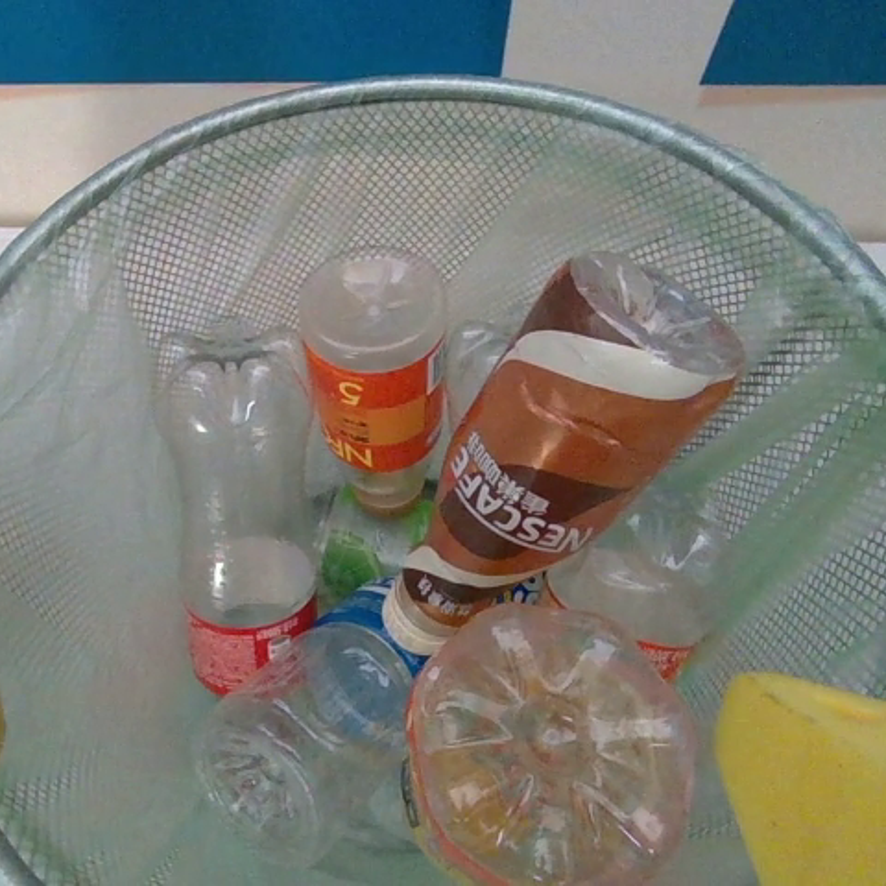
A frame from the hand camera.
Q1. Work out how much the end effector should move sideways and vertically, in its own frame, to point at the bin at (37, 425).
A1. Left by 10 cm, down by 2 cm.

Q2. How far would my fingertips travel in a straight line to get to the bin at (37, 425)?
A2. About 16 cm.

